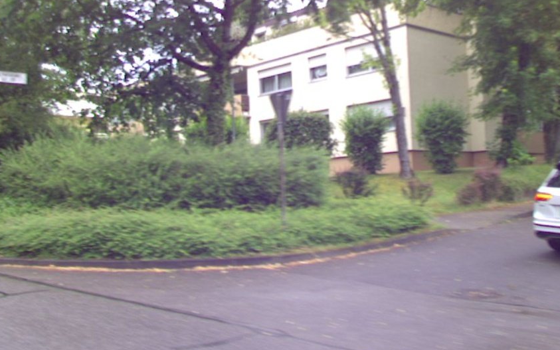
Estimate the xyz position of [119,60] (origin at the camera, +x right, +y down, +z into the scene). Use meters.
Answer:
(-4.46, -3.09, 18.33)

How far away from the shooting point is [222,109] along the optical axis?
1639 cm

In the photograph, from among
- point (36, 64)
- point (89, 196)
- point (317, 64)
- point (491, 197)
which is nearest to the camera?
point (89, 196)

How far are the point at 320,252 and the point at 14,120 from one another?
8.46m

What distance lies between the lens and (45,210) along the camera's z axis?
42.9 feet

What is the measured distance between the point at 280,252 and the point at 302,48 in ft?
80.0

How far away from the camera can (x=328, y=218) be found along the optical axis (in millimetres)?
13300

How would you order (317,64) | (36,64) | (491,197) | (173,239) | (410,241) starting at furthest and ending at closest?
(317,64) → (491,197) → (36,64) → (410,241) → (173,239)

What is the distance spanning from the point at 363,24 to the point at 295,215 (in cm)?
2023

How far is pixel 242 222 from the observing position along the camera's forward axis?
12.0 meters

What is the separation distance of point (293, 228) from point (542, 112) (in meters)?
12.5

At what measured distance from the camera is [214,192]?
12963 millimetres

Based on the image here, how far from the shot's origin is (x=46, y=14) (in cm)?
1836

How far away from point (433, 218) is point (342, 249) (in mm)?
3256

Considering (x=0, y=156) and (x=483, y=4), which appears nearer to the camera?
(x=0, y=156)

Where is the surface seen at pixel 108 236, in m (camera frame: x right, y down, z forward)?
(-2.75, 0.95, 10.69)

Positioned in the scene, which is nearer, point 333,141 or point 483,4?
point 483,4

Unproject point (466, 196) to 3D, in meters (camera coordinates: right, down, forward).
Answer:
(5.04, 0.55, 17.88)

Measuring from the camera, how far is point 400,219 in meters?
13.9

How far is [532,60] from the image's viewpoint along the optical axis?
21314mm

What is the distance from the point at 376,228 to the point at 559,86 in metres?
14.5

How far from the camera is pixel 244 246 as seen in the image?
11.3 m

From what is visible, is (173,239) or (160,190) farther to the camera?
(160,190)
